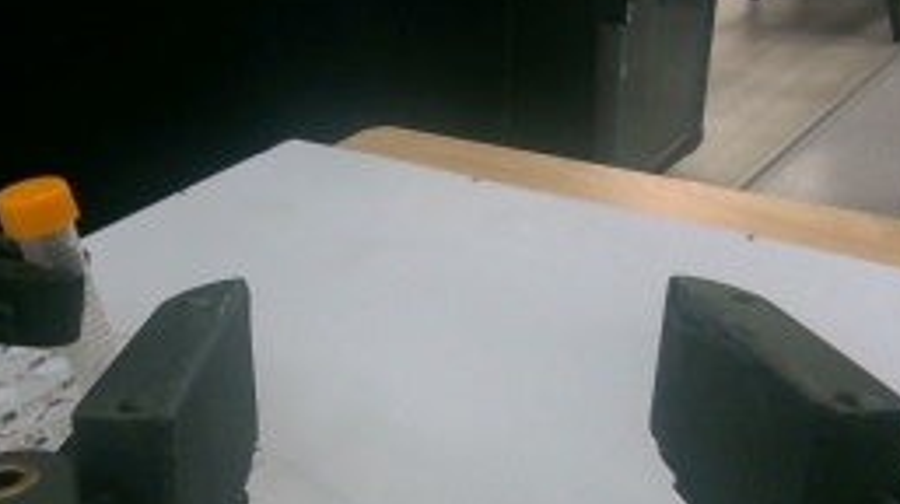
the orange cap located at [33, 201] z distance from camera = 21.9 cm
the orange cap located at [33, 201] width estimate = 2.0 cm
